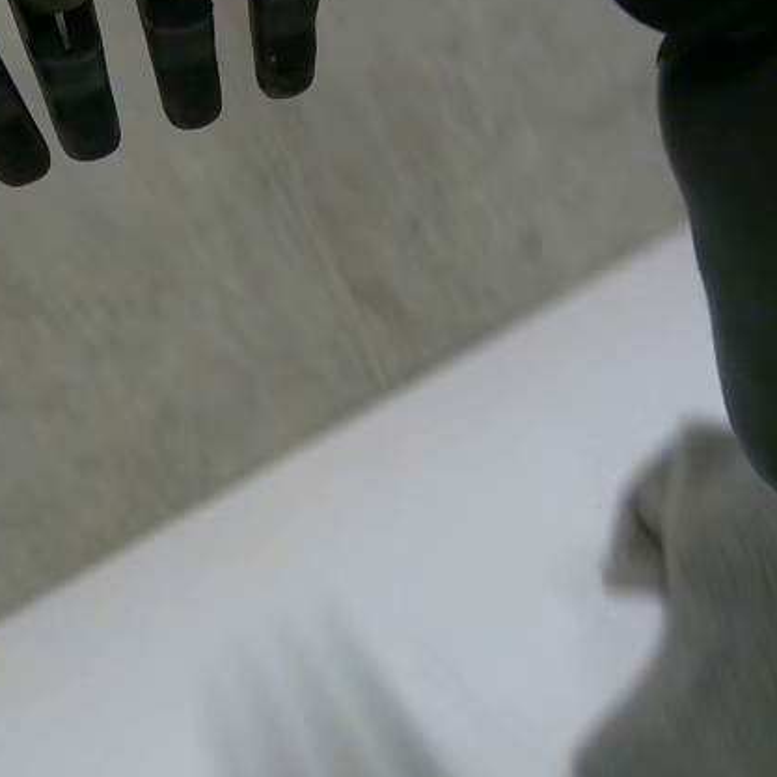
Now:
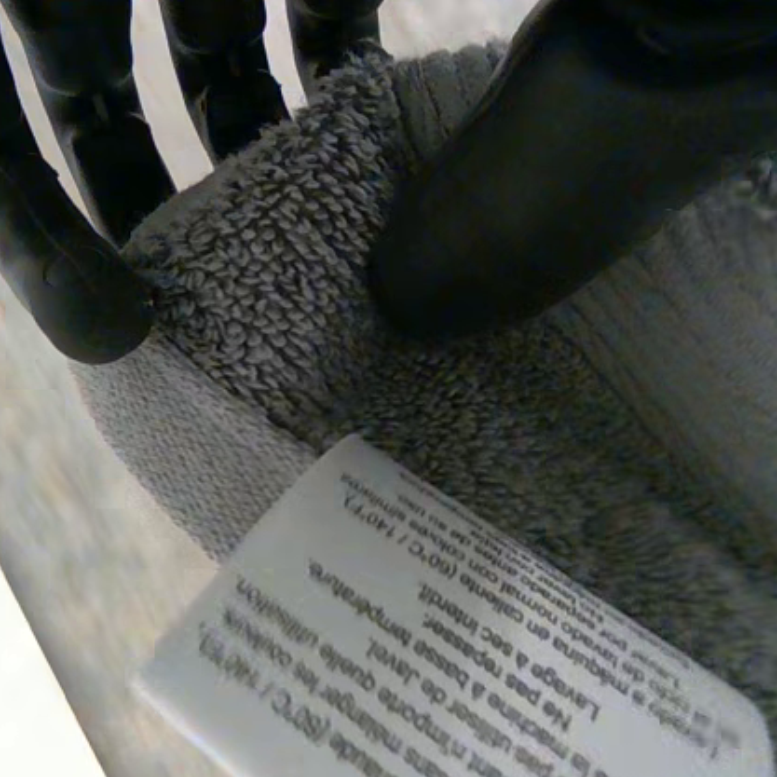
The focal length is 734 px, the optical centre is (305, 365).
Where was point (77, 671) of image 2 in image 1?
out of view
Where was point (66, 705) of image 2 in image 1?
out of view
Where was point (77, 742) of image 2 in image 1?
out of view
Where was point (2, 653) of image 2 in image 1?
out of view
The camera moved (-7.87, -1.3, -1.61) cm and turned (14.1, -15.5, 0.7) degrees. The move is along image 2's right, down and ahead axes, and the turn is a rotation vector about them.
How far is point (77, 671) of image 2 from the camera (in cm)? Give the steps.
Same point in image 1: out of view, so can't triangulate
Depth by eye ≈ 70.0 cm
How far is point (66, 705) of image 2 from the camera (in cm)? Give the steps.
Same point in image 1: out of view, so can't triangulate
Depth by eye ≈ 69.0 cm
